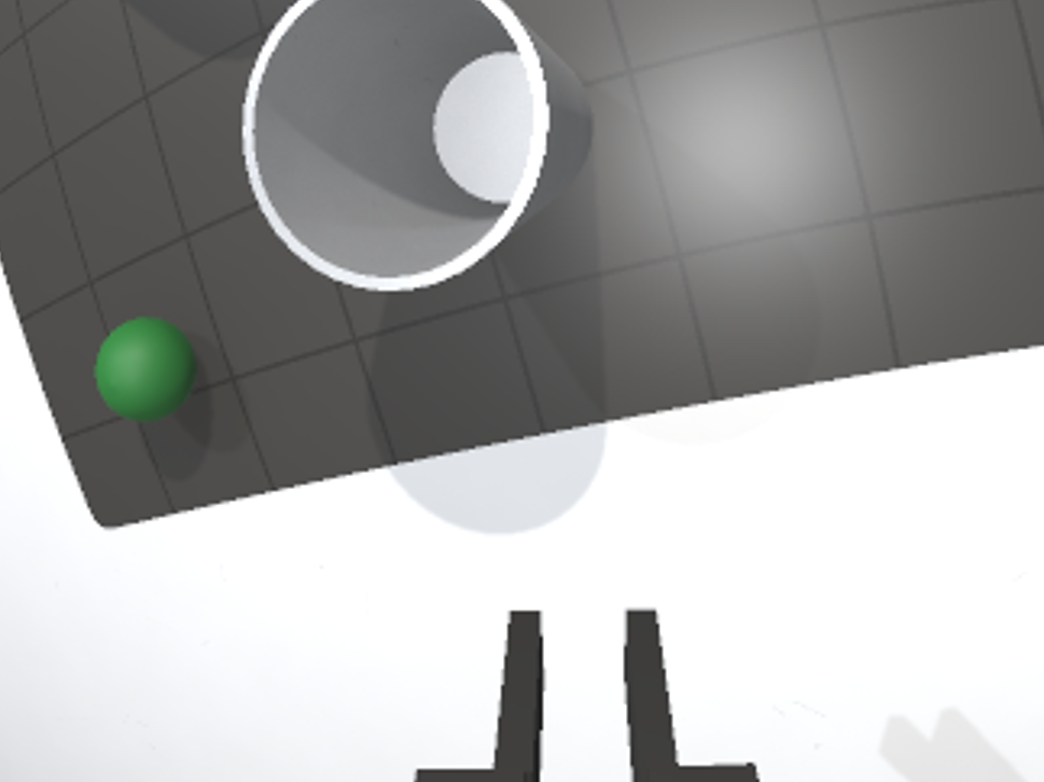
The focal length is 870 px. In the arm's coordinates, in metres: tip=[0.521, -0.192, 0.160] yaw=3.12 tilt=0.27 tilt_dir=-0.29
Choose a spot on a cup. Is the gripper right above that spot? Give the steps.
Cup: at (408, 124)
Where the gripper would land: (681, 435)
Error right in the picture ~ -0.080 m
Error up in the picture ~ 0.101 m
Picture right, in the arm's axes = (cos(yaw), sin(yaw)) = (cos(3.12), sin(3.12)) = (-1.000, 0.022)
Picture up, in the arm's axes = (-sin(yaw), cos(yaw)) = (-0.022, -1.000)
Move = error right * picture right + error up * picture up = -0.080 * (-1.000, 0.022) + 0.101 * (-0.022, -1.000) = (0.078, -0.103) m
Goal = tip + move = (0.521, -0.192) + (0.078, -0.103) = (0.599, -0.295) m
Length of the move = sqrt(0.078**2 + (-0.103)**2) = 0.129 m
Lined up (within 0.02 m)? 0.129 >= 0.02, so no
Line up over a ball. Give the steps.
Ball: at (147, 369)
Where the gripper would land: (681, 435)
Error right in the picture ~ -0.184 m
Error up in the picture ~ 0.026 m
Picture right, in the arm's axes = (cos(yaw), sin(yaw)) = (cos(3.12), sin(3.12)) = (-1.000, 0.022)
Picture up, in the arm's axes = (-sin(yaw), cos(yaw)) = (-0.022, -1.000)
Move = error right * picture right + error up * picture up = -0.184 * (-1.000, 0.022) + 0.026 * (-0.022, -1.000) = (0.183, -0.030) m
Goal = tip + move = (0.521, -0.192) + (0.183, -0.030) = (0.704, -0.222) m
Length of the move = sqrt(0.183**2 + (-0.030)**2) = 0.185 m
Lined up to begin with (within 0.02 m)? 0.185 >= 0.02, so no
